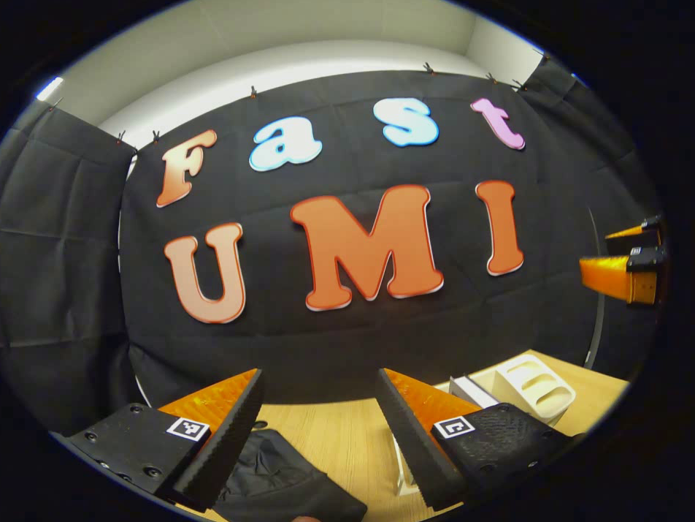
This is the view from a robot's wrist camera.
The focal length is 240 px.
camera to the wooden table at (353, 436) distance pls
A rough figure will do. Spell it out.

four hundred seventy-four millimetres

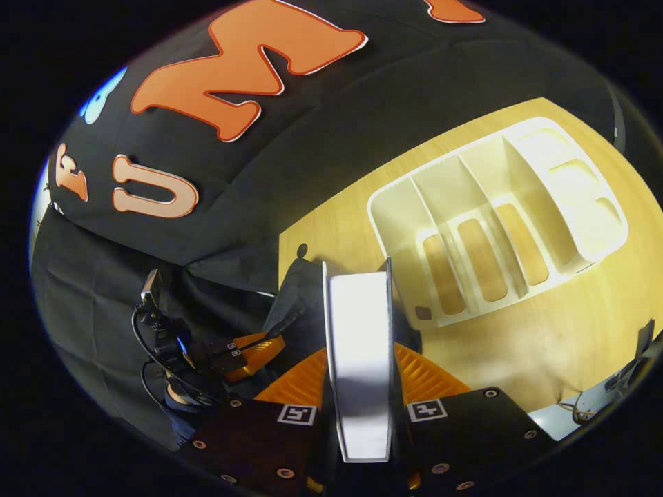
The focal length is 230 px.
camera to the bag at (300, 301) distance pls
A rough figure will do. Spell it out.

five hundred nineteen millimetres

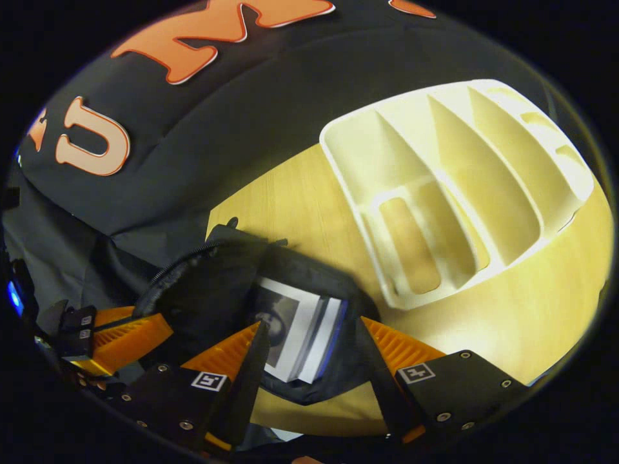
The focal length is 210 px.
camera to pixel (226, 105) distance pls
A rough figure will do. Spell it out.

three hundred thirty-nine millimetres

